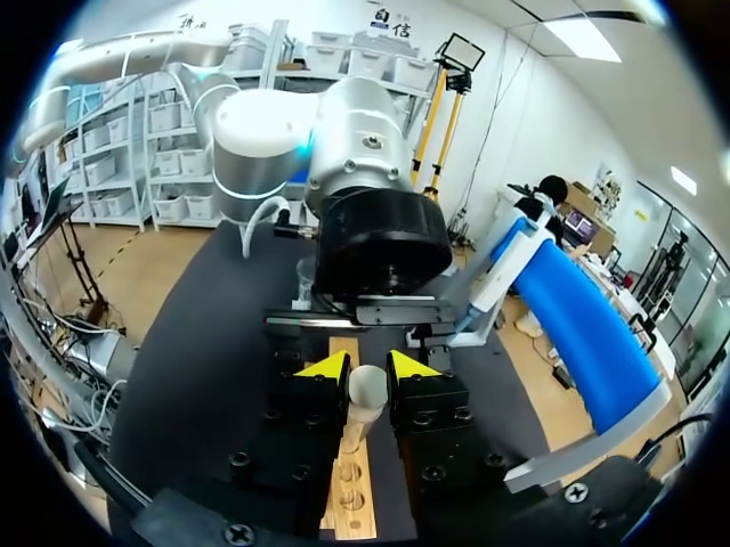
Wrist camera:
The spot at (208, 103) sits 0.24 metres from the camera.
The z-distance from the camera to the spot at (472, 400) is 0.32 metres.
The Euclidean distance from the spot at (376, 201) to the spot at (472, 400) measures 0.37 metres.
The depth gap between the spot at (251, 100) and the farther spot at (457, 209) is 2.36 metres.
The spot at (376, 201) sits 0.11 metres from the camera.
